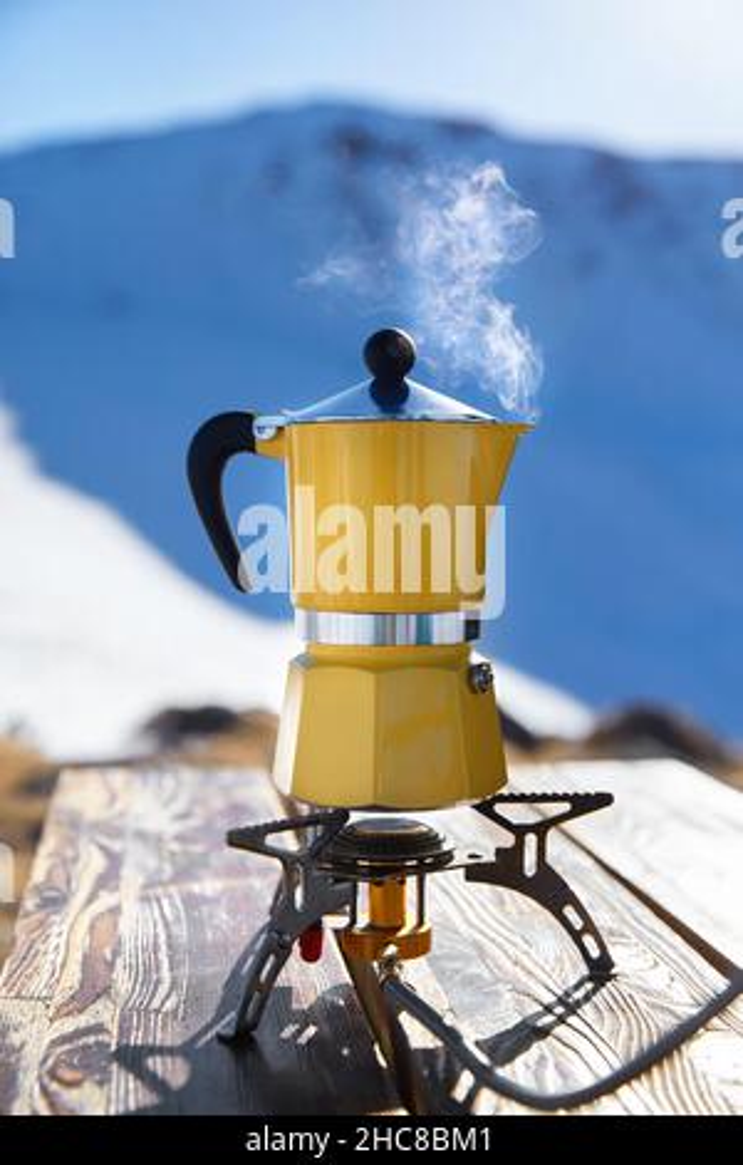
how far apart the lower chamber of moka pot at (x=387, y=727) and the moka pot lid at (x=385, y=395)
0.119 meters.
Checking: how far is the moka pot lid at (x=385, y=395) from my camera right now?
0.712 meters.
Tell me the distance between the portable camping gas stove at (x=397, y=898) and the yellow moka pot at (x=377, y=583).
0.119 meters.
Report the point-to-point distance between the point at (x=464, y=492) and the upper chamber of moka pot at (x=390, y=492).
0.029 meters.
distance from camera to the yellow moka pot at (x=377, y=583)?
0.709 meters.
what is distance between the point at (x=471, y=536) and the point at (x=454, y=358)
0.100 meters.
